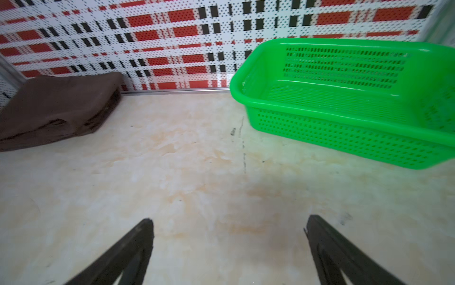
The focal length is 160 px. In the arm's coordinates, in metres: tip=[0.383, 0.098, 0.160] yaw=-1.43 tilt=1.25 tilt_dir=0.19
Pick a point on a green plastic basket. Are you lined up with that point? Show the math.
Green plastic basket: at (345, 133)
Spot straight below the gripper: (243, 273)
Offset right in the image ≈ 0.168 m
Offset up in the image ≈ 0.152 m
Image right, in the arm's axes = (cos(yaw), sin(yaw)) = (cos(-1.43), sin(-1.43)) = (0.140, -0.990)
Image up, in the arm's axes = (-sin(yaw), cos(yaw)) = (0.990, 0.140)
Move = offset right * image right + offset up * image up = 0.168 * (0.140, -0.990) + 0.152 * (0.990, 0.140) = (0.174, -0.145) m
New position = tip + move = (0.383, 0.098) + (0.174, -0.145) = (0.557, -0.047) m
Length of the move = sqrt(0.174^2 + (-0.145)^2) = 0.226 m
Lined up (within 0.02 m)? 0.226 >= 0.02, so no
